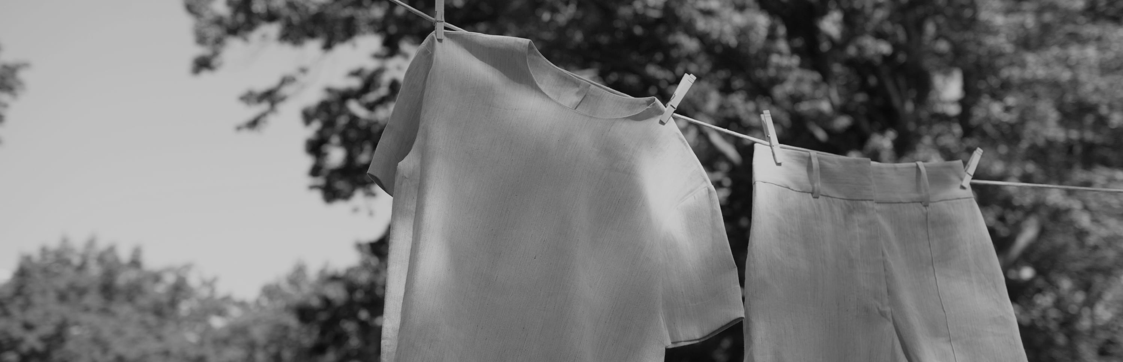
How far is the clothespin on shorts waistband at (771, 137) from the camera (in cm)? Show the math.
Endpoints: (763, 110), (780, 165)
Real size ≈ 16.0 cm
Size in pixels = sqrt((780 - 763)^2 + (165 - 110)^2) = 58 px
Focal length ≈ 850 px
Distance from the camera = focal length * real size / size in pixels = 850 * 16.0 / 58 = 234.5 cm
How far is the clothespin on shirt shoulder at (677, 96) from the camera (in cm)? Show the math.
Endpoints: (691, 74), (660, 124)
Real size ≈ 15.2 cm
Size in pixels = sqrt((691 - 660)^2 + (124 - 74)^2) = 59 px
Distance from the camera = focal length * real size / size in pixels = 850 * 15.2 / 59 = 219.0 cm
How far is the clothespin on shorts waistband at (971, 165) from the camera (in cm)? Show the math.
Endpoints: (979, 147), (962, 189)
Real size ≈ 13.5 cm
Size in pixels = sqrt((979 - 962)^2 + (189 - 147)^2) = 45 px
Distance from the camera = focal length * real size / size in pixels = 850 * 13.5 / 45 = 255.0 cm
